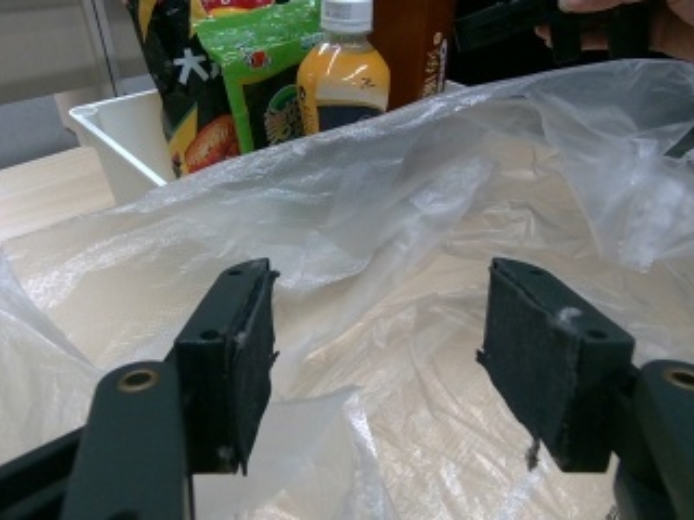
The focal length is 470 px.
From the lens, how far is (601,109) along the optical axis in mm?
211

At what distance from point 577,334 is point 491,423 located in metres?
0.195

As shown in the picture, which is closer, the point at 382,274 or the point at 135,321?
the point at 135,321

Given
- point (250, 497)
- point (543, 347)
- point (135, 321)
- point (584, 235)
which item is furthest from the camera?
point (584, 235)

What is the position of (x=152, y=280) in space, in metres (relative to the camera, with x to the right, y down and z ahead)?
(-0.064, 0.007, 0.154)

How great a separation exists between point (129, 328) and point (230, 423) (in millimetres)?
96

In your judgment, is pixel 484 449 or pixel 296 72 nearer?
pixel 484 449

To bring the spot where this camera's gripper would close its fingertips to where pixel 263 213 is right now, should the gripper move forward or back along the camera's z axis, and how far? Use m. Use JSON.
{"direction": "forward", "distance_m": 0.047}

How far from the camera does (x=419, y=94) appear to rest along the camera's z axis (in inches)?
13.94

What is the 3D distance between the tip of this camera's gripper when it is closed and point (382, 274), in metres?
0.149

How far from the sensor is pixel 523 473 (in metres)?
0.229

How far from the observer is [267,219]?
6.38 inches

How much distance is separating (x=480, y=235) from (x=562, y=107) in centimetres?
9.0

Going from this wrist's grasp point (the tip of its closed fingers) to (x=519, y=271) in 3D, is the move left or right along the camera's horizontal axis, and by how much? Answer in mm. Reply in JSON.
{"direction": "right", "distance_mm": 27}

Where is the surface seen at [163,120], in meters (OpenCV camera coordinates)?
(-0.138, -0.105, 0.351)

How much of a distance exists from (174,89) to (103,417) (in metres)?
0.315

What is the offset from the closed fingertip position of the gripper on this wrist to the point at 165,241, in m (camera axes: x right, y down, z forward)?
(-0.067, -0.014, 0.039)

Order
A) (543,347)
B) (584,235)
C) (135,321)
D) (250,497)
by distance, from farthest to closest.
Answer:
1. (584,235)
2. (250,497)
3. (135,321)
4. (543,347)

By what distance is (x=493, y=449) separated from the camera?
0.776 feet

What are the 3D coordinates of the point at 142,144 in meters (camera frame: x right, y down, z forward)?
(-0.167, -0.094, 0.380)

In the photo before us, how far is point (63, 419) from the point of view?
0.096 metres

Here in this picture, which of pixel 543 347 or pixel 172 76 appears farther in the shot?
pixel 172 76

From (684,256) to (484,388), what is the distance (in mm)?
118

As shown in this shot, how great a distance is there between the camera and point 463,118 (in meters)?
0.194

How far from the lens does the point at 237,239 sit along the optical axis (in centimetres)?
16.2

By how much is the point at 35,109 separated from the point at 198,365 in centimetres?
253.7

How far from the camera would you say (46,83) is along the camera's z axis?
138.4 centimetres
